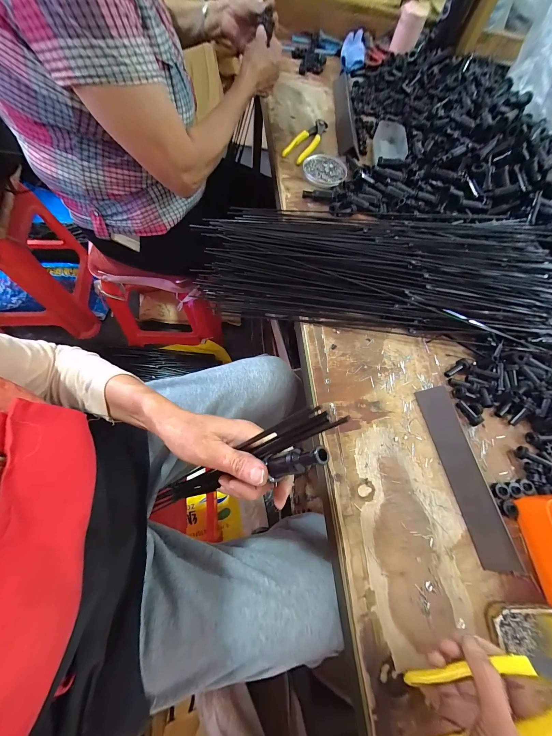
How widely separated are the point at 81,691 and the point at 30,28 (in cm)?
81.2

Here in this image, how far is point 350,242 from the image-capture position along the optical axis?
1.401ft

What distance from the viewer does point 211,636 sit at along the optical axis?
310mm

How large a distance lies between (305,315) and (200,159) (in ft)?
1.244

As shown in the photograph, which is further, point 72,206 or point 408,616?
point 72,206

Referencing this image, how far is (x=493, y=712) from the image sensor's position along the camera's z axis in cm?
20.5

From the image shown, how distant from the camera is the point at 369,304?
406 millimetres

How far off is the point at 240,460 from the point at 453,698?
0.297 meters

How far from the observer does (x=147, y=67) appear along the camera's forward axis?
392mm

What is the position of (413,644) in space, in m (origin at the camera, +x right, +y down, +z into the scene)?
(0.144, 0.290, 0.273)

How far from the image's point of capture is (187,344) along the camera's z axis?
1.068 m

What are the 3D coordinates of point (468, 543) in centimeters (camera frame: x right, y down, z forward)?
(23.3, 21.2, 31.5)

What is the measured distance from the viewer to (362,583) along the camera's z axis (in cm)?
28.7

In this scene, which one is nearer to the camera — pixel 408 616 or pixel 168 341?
pixel 408 616

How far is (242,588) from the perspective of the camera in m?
0.333

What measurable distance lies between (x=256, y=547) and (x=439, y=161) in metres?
0.785

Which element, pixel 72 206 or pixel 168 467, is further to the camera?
pixel 72 206

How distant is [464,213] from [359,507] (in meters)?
0.566

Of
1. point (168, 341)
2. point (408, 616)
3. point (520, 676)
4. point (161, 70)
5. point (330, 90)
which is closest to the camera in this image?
point (520, 676)

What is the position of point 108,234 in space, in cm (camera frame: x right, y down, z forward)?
(-38.9, -31.1, 60.5)

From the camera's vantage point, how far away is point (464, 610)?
0.289 metres

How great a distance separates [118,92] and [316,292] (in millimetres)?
412

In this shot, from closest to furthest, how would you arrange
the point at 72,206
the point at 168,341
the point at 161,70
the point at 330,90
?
the point at 161,70 → the point at 72,206 → the point at 330,90 → the point at 168,341
